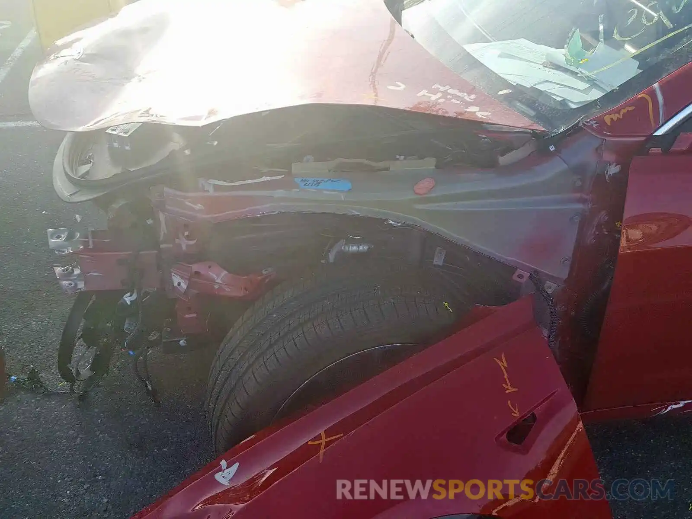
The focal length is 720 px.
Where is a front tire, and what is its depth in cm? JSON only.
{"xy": [321, 342], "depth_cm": 156.3}
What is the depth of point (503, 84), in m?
1.671
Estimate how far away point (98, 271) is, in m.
1.696
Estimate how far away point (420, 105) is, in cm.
149.2
